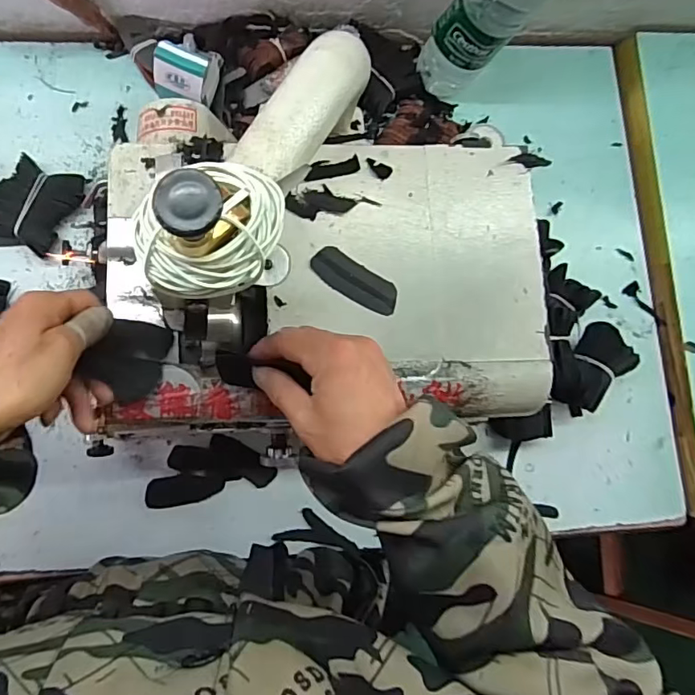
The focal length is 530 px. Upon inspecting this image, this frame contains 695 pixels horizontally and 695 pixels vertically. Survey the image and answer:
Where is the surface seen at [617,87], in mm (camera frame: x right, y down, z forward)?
(311, -310, 653)

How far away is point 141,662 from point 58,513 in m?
0.292

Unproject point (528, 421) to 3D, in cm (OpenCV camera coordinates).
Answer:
(16.7, 6.5, 56.3)

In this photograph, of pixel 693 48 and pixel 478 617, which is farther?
pixel 693 48

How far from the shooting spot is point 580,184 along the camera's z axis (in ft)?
2.097

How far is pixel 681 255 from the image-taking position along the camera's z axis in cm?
64.1

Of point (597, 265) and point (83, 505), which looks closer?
point (83, 505)

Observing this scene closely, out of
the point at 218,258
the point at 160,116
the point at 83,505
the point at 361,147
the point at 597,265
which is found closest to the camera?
the point at 218,258

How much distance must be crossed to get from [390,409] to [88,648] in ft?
0.642

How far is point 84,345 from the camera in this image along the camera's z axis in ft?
1.014

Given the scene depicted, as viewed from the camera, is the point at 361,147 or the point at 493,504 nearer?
the point at 493,504

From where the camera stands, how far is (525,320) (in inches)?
17.68

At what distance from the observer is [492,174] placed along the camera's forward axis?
0.449 meters

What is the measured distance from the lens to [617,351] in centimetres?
57.9

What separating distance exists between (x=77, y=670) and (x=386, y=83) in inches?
21.72

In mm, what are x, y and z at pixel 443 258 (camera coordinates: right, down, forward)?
(72, -73, 431)

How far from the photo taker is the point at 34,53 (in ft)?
1.591

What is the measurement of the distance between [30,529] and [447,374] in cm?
40.5

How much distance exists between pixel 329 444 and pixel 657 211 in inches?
20.88

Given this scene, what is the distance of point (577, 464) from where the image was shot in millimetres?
621

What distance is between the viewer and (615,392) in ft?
2.094

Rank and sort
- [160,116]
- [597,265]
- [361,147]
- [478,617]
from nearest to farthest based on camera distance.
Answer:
[478,617] → [160,116] → [361,147] → [597,265]

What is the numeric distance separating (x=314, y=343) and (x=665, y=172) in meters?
0.538
